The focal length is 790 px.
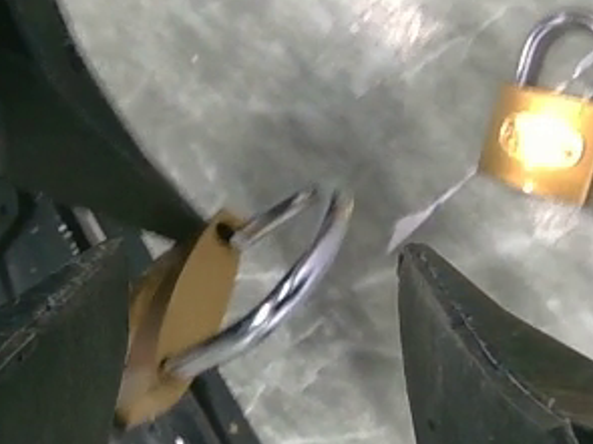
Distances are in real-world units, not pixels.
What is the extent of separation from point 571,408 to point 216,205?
279 mm

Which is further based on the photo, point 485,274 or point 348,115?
point 348,115

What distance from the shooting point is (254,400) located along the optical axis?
1.121ft

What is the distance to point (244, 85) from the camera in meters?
0.332

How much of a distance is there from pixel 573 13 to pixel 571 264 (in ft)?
0.261

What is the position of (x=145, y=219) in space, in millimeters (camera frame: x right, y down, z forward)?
(-50, -1, 263)

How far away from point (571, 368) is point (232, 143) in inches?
10.27

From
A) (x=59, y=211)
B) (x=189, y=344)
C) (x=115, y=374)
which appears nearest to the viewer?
(x=115, y=374)

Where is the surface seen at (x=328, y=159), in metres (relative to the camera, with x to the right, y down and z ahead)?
(0.012, -0.025, 0.308)

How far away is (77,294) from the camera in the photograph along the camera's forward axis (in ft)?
0.378

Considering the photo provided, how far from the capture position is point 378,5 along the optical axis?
289mm

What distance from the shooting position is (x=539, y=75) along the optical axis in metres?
0.255

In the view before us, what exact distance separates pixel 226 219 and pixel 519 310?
10.2cm

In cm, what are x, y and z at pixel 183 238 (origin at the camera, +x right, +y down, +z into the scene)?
(-3.8, 0.5, 26.5)

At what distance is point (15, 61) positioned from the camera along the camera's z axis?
0.217 metres

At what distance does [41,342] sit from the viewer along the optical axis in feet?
0.327

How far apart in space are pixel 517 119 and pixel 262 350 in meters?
0.149

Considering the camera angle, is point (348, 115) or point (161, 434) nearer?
point (348, 115)

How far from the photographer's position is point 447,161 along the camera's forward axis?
278mm

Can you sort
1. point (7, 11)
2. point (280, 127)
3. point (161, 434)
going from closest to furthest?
point (7, 11)
point (280, 127)
point (161, 434)

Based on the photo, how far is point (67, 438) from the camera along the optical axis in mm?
112

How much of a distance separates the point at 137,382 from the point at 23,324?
116 mm

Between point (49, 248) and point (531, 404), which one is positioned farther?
point (49, 248)
